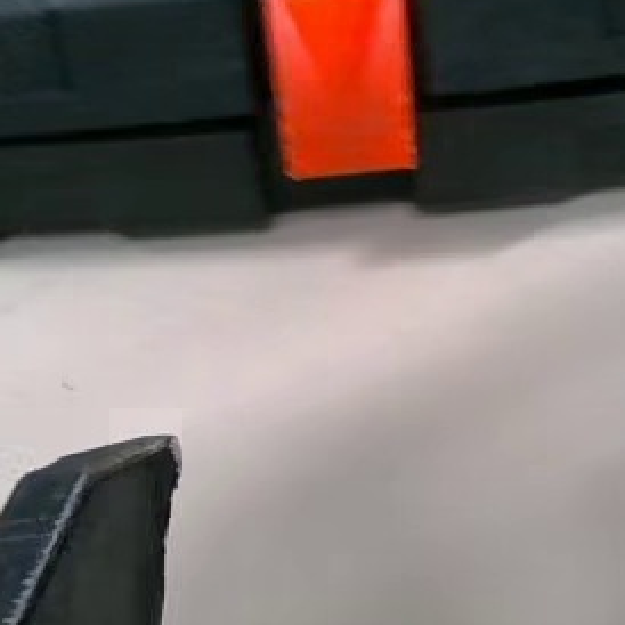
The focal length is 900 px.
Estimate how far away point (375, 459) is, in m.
0.159
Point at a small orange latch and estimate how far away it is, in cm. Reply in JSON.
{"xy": [338, 39], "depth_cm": 17.7}
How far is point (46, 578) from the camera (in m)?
0.065
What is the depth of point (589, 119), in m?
0.195
